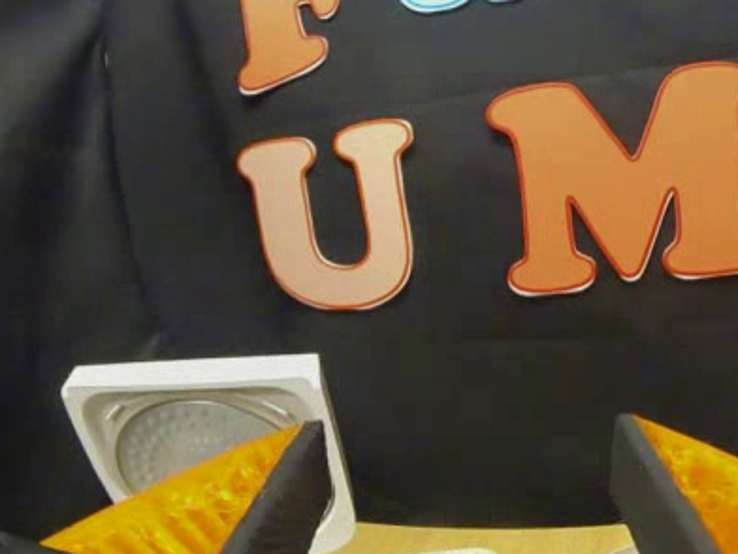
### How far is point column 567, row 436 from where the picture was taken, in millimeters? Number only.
811

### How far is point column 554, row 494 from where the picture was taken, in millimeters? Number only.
838

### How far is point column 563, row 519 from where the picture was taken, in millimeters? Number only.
840

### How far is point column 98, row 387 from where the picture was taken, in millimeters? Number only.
479

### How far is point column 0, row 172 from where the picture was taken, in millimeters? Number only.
857

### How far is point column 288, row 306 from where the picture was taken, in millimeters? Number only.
1002

